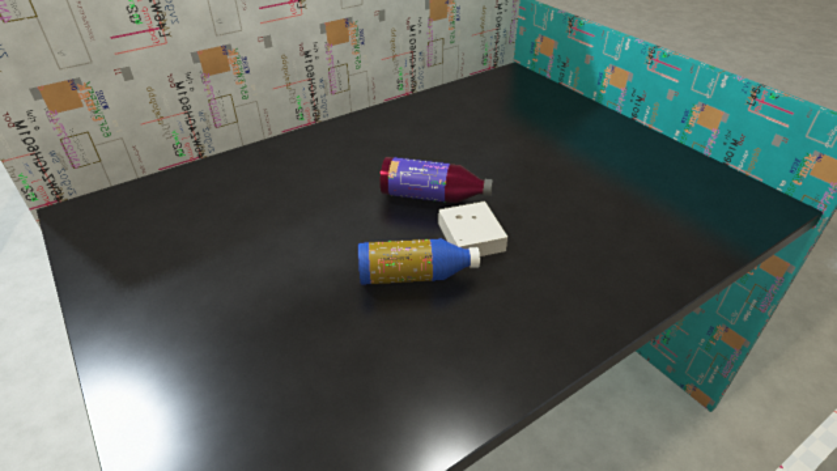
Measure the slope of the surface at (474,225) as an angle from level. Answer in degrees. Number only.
1

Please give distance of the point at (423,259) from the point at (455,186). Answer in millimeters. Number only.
197

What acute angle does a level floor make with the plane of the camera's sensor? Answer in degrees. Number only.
50

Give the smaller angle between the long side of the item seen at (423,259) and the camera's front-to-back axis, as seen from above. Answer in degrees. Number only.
86

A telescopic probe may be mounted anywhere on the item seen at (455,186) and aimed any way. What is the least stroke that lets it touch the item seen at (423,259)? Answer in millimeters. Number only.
133

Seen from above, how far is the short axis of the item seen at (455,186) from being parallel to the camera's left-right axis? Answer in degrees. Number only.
78

